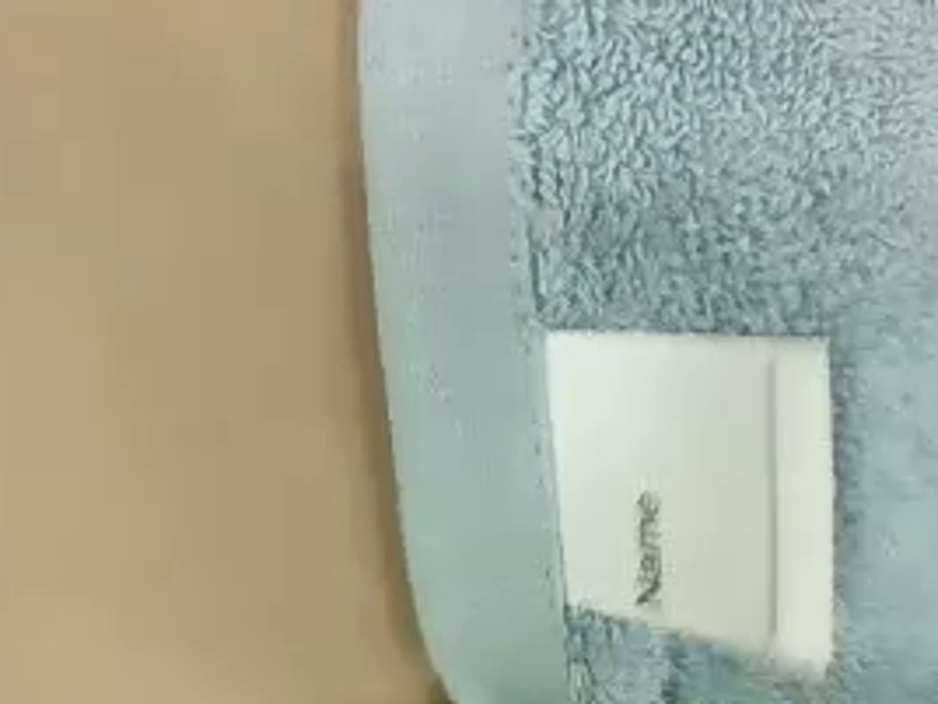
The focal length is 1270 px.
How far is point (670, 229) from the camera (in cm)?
13.3
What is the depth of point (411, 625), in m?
0.149
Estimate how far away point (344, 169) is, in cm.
13.2
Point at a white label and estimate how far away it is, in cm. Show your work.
Pixel: (691, 439)
Endpoints: (689, 337), (689, 632)
Size in the image = 632 − 337 = 295 px
Physical size ≈ 3.4 cm
Depth = focal length × physical size ÷ size in the image = 1270 × 3.4 ÷ 295 = 14.6 cm
